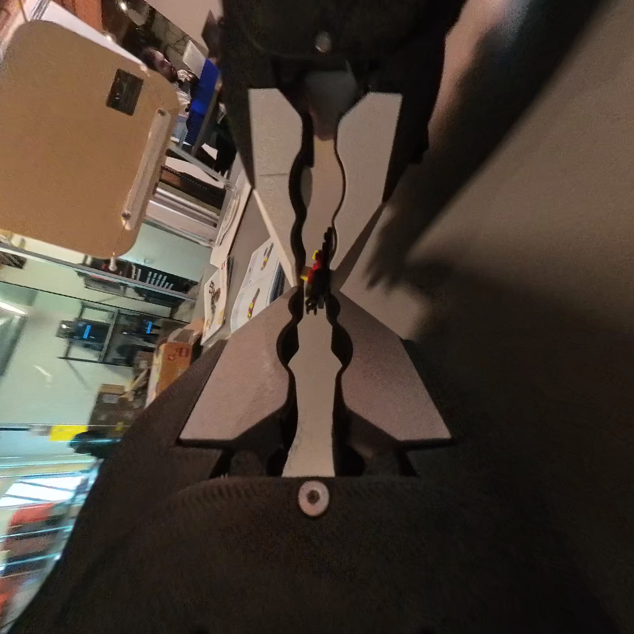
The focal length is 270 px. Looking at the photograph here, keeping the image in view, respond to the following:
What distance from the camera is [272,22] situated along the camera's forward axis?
104 mm

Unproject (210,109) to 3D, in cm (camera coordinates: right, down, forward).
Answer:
(-81.2, -157.7, 202.2)

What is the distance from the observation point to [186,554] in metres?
0.043

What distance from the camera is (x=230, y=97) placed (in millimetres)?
121

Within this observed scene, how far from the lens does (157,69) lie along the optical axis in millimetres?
2617

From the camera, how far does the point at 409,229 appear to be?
0.159 metres

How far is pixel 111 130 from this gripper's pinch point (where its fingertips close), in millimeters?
544

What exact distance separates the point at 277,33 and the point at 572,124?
0.122 m

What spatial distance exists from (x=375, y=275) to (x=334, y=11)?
0.387ft

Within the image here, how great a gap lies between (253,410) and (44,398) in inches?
270.24

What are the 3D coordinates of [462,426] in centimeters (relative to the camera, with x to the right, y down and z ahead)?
(3.7, 2.8, 6.8)

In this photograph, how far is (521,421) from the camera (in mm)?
94

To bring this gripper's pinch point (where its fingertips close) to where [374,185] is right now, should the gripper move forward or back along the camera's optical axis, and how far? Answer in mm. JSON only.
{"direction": "back", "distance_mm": 26}

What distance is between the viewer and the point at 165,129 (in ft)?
1.520

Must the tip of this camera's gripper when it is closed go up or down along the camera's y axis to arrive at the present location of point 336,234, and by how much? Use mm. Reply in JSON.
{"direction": "up", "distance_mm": 28}

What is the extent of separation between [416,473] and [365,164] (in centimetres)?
12.3

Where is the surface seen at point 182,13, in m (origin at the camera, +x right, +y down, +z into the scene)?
(-2.313, -5.232, 4.583)

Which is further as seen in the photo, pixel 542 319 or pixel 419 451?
pixel 542 319

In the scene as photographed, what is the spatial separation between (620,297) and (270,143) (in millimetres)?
146

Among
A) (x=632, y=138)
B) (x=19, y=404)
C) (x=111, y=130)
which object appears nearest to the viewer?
(x=632, y=138)

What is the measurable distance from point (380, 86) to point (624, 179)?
0.093m

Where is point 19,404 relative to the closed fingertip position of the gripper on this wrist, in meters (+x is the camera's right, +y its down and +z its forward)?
(-5.093, 1.505, 4.404)

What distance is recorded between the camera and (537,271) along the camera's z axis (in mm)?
102

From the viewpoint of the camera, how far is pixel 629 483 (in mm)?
72

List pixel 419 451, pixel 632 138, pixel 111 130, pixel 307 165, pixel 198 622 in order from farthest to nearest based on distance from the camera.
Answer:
pixel 111 130, pixel 307 165, pixel 632 138, pixel 419 451, pixel 198 622

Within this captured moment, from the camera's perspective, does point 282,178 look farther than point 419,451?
Yes

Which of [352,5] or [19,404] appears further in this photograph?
[19,404]
